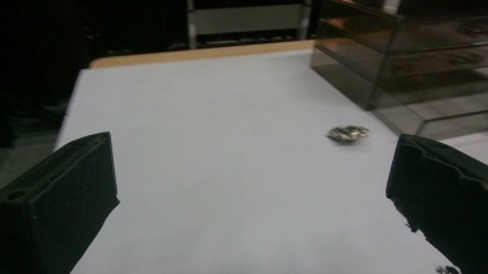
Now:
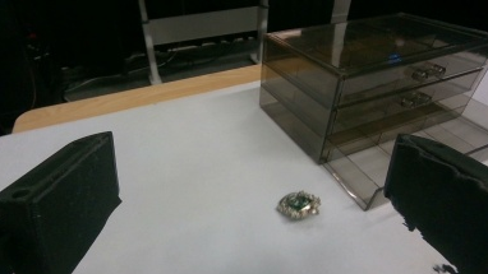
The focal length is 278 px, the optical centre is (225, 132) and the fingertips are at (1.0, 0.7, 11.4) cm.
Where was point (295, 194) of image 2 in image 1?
[344, 126]
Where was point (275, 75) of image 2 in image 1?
[329, 34]
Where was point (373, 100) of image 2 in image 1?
[427, 52]
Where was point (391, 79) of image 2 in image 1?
[444, 36]
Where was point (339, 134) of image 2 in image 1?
[389, 82]
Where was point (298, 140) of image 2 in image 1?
[347, 92]
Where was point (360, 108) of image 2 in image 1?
[411, 63]
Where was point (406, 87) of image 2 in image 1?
[459, 44]
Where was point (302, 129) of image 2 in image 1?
[352, 81]
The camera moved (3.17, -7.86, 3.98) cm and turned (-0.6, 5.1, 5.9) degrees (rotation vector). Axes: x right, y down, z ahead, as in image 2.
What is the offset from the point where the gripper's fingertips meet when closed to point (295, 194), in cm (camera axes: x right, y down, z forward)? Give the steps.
Same point in image 1: (344, 126)
Lens distortion: small
With the camera's turn undone = (344, 126) rotated by (0.6, -5.1, -5.9) degrees = (314, 113)
Disparity in y = 113 − 194 = -81 px
Pixels from centre = 113 − 132 = -19 px
Depth = (focal length × move down − pixels from centre × move ahead) / disparity = (278 × (-7.86) − (-19) × 3.98) / (-81) = (-2185.08 − (-75.62)) / (-81) = -2109.46 / (-81) = 26.0 cm
Right of the camera = (x − centre x) × depth / focal length = (295 − 225) × 26.0 / 278 = 6.5 cm
Down from the camera = (y − centre y) × depth / focal length = (194 − 132) × 26.0 / 278 = 5.8 cm
Offset = (right, down, depth) − fingertips = (6.5, 5.8, 26.0) − (1.0, 0.7, 11.4) = (5.5, 5.1, 14.6) cm
Between the fingers? no
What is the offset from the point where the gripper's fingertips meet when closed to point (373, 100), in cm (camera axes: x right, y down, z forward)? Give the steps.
Same point in image 1: (427, 52)
Lens distortion: small
With the camera's turn undone = (427, 52) rotated by (0.6, -5.1, -5.9) degrees = (383, 35)
Disparity in y = 35 − 100 = -65 px
Pixels from centre = 35 − 132 = -97 px
Depth = (focal length × move down − pixels from centre × move ahead) / disparity = (278 × (-7.86) − (-97) × 3.98) / (-65) = (-2185.08 − (-386.06)) / (-65) = -1799.02 / (-65) = 27.7 cm
Right of the camera ≈ 14.9 cm
Down from the camera ≈ -3.3 cm
Offset = (right, down, depth) − fingertips = (14.9, -3.3, 27.7) − (1.0, 0.7, 11.4) = (13.9, -4.0, 16.3) cm
Between the fingers? no
